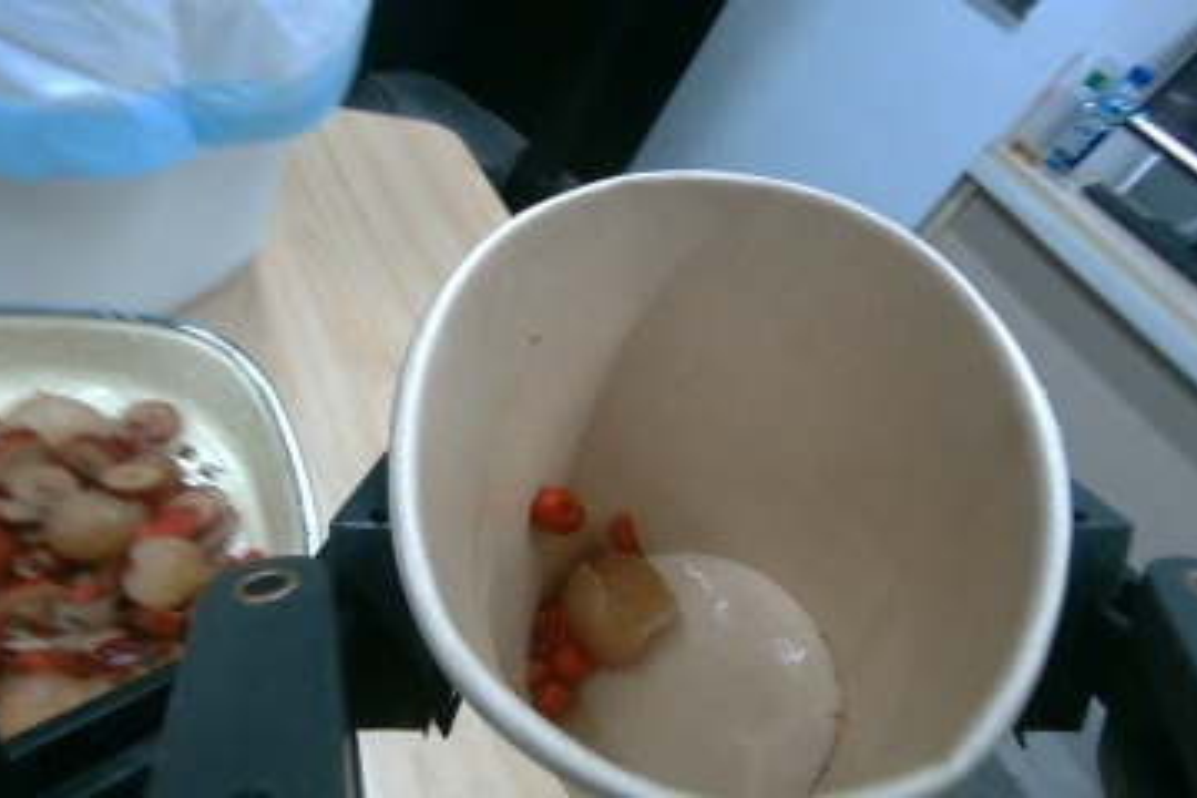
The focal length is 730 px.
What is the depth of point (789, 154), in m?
1.59
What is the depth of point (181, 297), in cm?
40.1
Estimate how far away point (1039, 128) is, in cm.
129.0
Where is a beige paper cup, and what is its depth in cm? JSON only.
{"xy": [706, 350], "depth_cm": 12.1}
